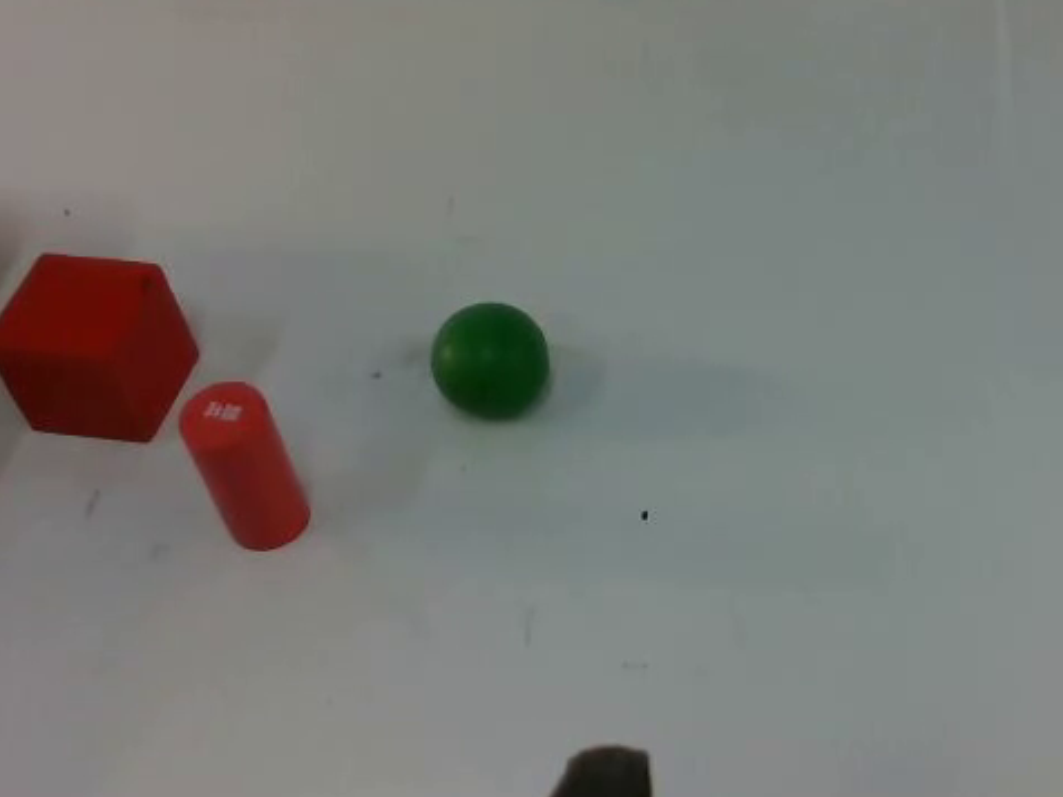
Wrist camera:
Prompt: How wide does the cylinder measure? Use a full sentence.
Response: A gripper closing on the cylinder needs an opening of about 28 millimetres.

Prompt: Would you mind estimating how wide the ball is? Use a full sentence.
Response: For the ball, the width is 43 millimetres.

Prompt: Could you estimate how far the cylinder is from the camera? Use a full sentence.
Response: The z-distance from the camera to the cylinder is 454 millimetres.

Prompt: Need to know how long the cylinder is before moving on. Use a full sentence.
Response: Along its longest axis, the cylinder measures 65 millimetres.

Prompt: Find the distance between the red cube at [97, 351] and the cylinder at [226, 423]. Use a full sentence.
Response: A straight line from the red cube at [97, 351] to the cylinder at [226, 423] would be 78 millimetres long.

